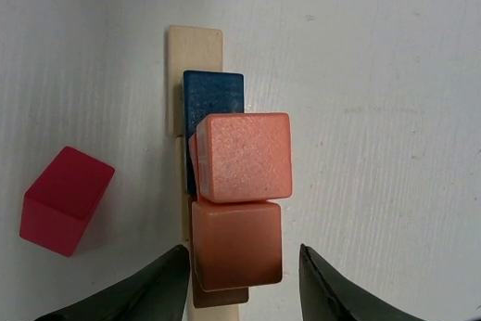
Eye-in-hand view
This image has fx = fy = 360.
> Scanning the photo bottom row first and moving up, which gets encountered earlier, the blue block at (209, 92) or the small orange cube at (236, 237)?
the small orange cube
> If y grows downward from the top of the photo, does the blue block at (209, 92) have a smaller y than the small orange cube at (236, 237)?
yes
